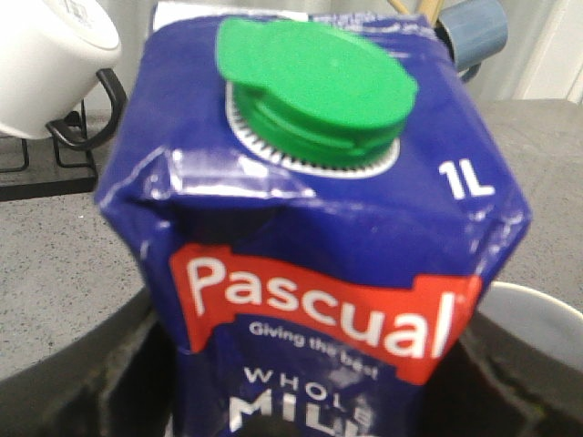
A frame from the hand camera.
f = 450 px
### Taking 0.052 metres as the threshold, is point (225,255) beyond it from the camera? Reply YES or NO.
YES

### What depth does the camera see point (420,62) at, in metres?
0.084

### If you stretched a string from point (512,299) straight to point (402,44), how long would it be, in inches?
6.2

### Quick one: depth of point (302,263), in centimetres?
6.4

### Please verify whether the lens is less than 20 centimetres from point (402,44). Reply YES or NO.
YES

